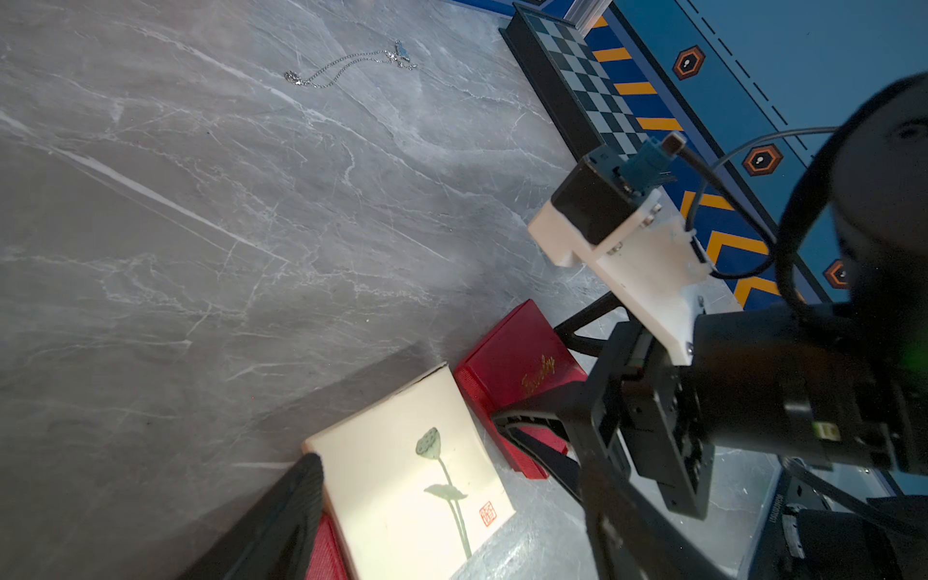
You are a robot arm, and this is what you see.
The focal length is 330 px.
In the image, the sideways direction toward the cream booklet for the gripper is left.
For the small red box at [520, 361] versus the cream booklet in the camera frame, the vertical direction is up.
In image coordinates, the gripper lies on the following side of the small red box at [520, 361]: left.
